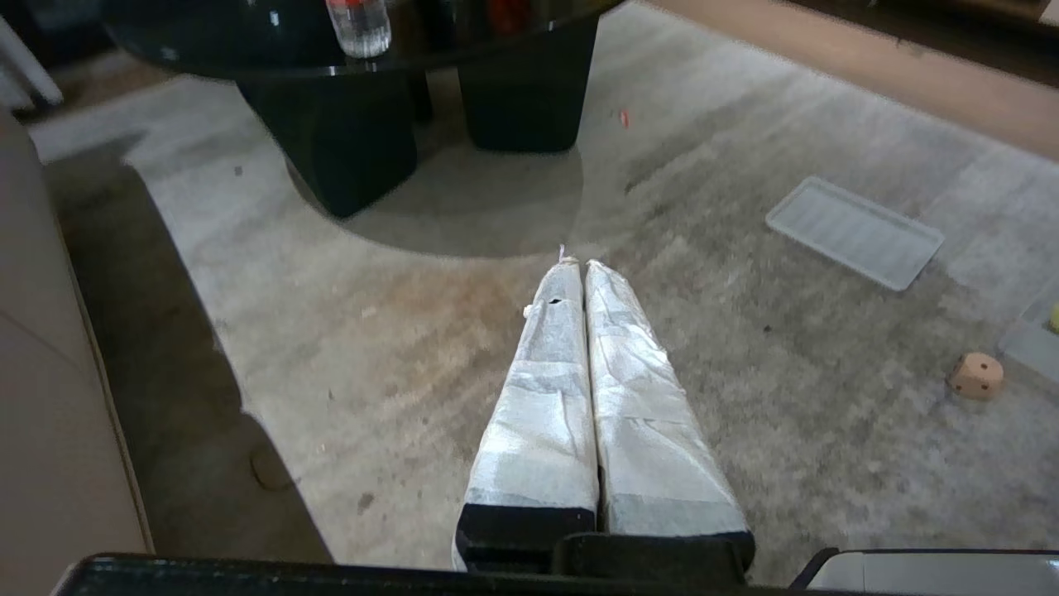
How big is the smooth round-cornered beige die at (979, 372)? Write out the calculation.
Actual size: about 6.7 cm
Endpoints: (967, 397), (988, 356)
Apparent size = sqrt((988 - 967)^2 + (397 - 356)^2) = 46 px
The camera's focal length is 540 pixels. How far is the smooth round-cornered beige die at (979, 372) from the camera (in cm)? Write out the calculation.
Distance from the camera = focal length * actual size / apparent size = 540 * 6.7 / 46 = 78.7 cm
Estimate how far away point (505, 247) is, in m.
1.05
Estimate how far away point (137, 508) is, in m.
0.61
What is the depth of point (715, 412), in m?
0.81
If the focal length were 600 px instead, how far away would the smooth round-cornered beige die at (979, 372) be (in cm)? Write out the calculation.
Distance from the camera = focal length * actual size / apparent size = 600 * 6.7 / 46 = 87.4 cm
